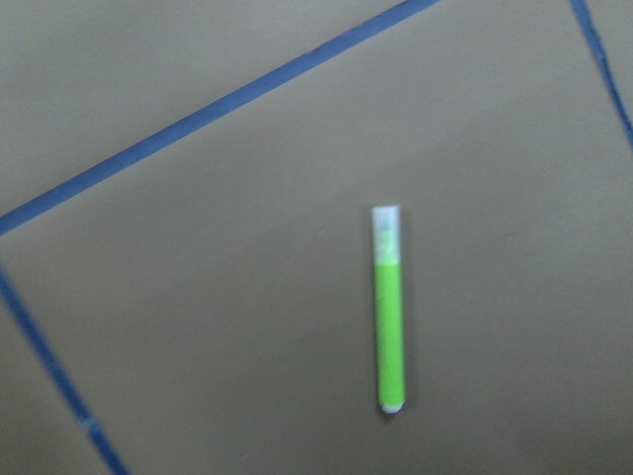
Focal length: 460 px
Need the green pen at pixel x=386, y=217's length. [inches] That's around 5.3 inches.
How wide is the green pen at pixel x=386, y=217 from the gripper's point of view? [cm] I'd put it at 1.7 centimetres.
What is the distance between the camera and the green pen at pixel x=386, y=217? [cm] It's 28.4 centimetres away.
